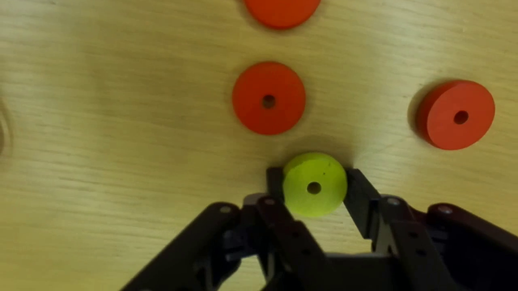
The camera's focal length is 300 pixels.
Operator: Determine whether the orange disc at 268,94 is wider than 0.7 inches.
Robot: Yes.
